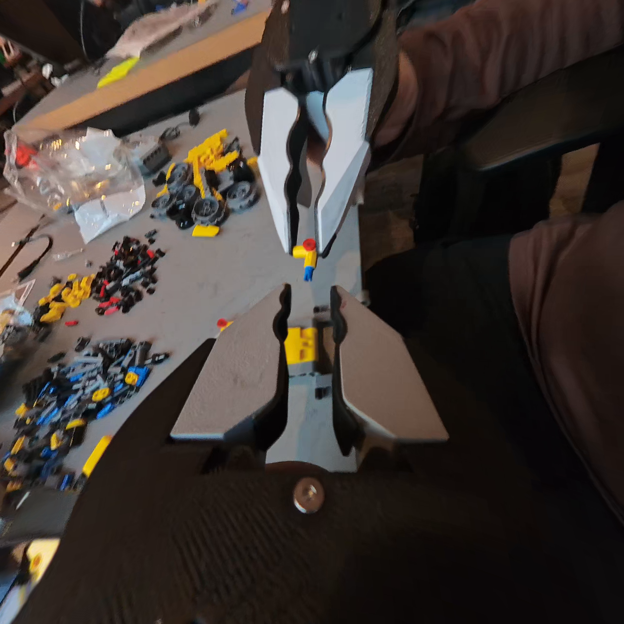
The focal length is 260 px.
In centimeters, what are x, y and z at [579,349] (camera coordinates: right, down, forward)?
(18.8, 2.6, 18.4)

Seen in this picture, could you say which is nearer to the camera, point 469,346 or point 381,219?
point 469,346

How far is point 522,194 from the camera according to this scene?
61.3 cm

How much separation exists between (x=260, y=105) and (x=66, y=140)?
1.334 ft

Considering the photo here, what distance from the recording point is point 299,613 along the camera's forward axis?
0.037 metres

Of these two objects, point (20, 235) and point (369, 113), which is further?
point (20, 235)

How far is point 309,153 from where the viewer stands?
20.7 centimetres

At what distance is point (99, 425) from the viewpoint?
0.221 m

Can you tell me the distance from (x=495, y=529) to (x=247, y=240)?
0.907 ft

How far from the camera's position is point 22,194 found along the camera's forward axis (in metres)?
0.393

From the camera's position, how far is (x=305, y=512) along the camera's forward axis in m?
0.048

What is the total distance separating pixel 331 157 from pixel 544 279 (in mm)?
232

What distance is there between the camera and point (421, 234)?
802 millimetres

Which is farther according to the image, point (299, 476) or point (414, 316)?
point (414, 316)

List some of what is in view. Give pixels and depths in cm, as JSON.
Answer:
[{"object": "grey desk", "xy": [209, 277], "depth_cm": 26.9}]

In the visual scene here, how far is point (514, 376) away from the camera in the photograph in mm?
227

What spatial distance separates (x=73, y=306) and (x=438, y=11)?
3.367ft

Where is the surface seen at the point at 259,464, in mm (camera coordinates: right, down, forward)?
(-12, 34, 58)
